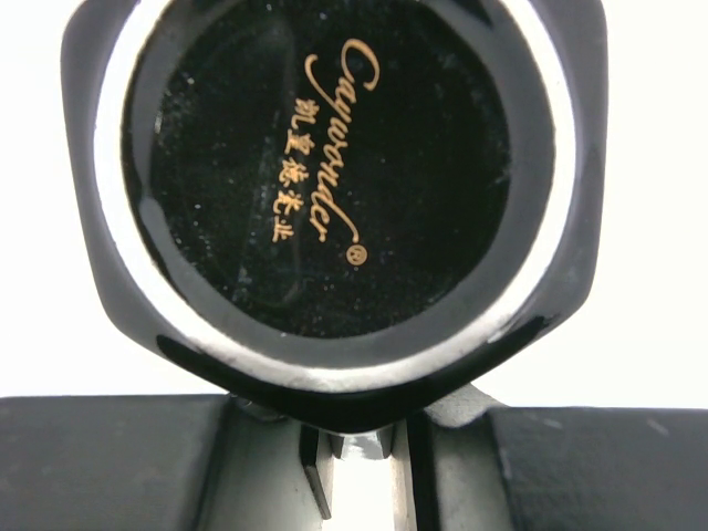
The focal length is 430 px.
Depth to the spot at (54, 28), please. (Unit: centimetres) 26.4 centimetres
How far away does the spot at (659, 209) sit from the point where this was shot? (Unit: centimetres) 29.2 centimetres
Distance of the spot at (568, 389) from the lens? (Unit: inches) 11.2 inches
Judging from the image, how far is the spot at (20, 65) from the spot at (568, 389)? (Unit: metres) 0.403 metres
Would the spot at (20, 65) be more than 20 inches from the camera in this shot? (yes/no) no
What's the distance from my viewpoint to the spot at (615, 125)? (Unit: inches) 11.4 inches
